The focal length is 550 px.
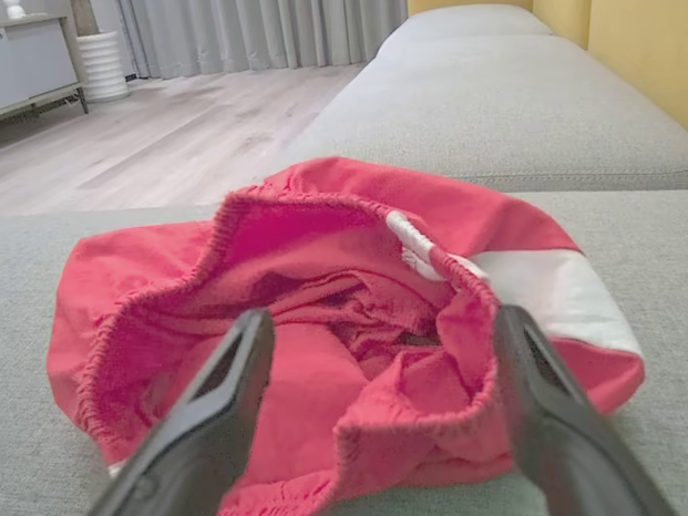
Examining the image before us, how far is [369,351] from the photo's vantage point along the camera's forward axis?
0.213 meters

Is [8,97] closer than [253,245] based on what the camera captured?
No

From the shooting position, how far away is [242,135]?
2267 mm

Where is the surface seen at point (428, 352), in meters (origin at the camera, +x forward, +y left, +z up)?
(0.200, -0.031, -0.035)

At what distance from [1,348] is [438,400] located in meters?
0.254

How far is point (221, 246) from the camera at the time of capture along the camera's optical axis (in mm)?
212

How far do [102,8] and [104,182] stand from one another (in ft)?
7.280

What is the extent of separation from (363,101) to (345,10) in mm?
3038

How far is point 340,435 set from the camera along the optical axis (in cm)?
15.6

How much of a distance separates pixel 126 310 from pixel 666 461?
20.6 cm

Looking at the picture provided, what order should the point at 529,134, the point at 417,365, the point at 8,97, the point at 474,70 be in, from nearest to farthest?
the point at 417,365
the point at 529,134
the point at 474,70
the point at 8,97

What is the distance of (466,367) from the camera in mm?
195

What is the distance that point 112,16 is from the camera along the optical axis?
3.684 meters

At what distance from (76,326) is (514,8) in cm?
255.1

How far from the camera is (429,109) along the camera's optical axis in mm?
779

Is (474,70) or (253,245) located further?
(474,70)

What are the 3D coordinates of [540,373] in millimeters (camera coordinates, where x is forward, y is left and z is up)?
(91, -33, -20)

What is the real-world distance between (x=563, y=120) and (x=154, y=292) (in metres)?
0.624

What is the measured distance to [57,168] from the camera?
6.967 feet

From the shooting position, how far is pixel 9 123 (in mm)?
2977

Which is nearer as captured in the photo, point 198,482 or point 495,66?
point 198,482

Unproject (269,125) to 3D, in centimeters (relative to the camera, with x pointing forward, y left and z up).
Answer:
(236.0, 31.3, 56.0)

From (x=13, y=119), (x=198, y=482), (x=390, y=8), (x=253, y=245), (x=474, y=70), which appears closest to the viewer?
(x=198, y=482)
